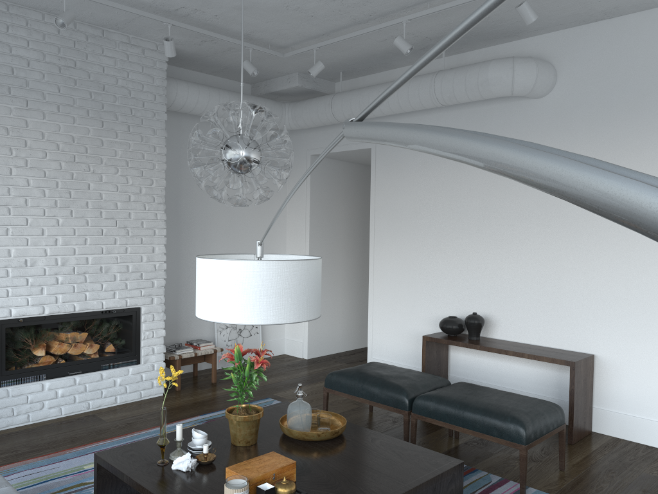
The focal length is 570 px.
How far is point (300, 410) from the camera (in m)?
3.153
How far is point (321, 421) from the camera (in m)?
3.268
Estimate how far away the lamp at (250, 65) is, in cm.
500.8
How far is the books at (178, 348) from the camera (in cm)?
563.3
